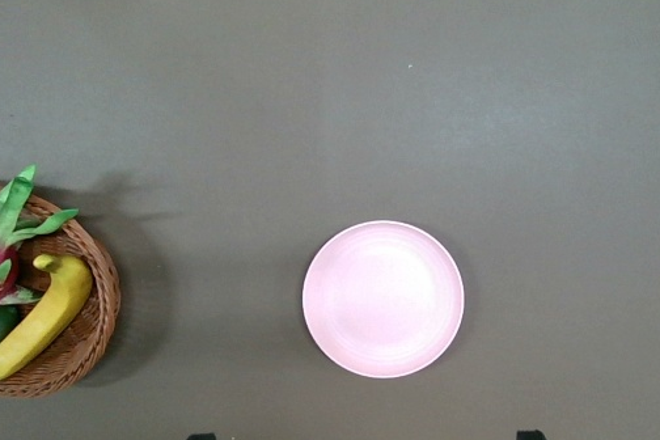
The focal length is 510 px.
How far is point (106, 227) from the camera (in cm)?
62.7
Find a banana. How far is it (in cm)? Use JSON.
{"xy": [62, 301], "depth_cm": 58.0}
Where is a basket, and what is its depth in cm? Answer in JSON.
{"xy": [76, 350], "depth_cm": 62.0}
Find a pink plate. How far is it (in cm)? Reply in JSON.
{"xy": [381, 295], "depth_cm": 63.4}
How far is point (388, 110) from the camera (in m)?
0.609
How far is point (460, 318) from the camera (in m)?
0.624
